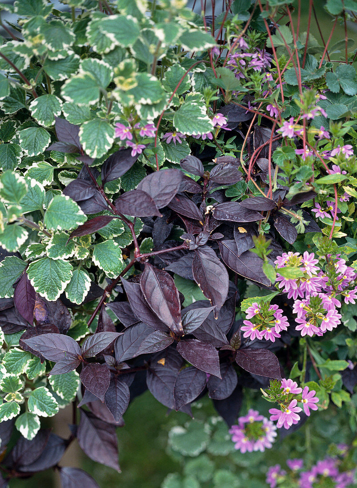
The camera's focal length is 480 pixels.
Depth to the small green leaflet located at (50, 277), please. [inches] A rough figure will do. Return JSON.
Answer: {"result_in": 17}
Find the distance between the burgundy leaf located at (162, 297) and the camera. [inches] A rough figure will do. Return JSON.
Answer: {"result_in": 16}
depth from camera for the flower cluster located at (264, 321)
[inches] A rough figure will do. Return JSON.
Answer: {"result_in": 16}
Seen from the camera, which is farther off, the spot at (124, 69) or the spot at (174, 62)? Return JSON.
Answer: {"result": "spot at (174, 62)"}
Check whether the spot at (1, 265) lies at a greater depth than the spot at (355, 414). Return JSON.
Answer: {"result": false}
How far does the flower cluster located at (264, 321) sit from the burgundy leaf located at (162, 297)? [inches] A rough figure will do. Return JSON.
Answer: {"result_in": 4}
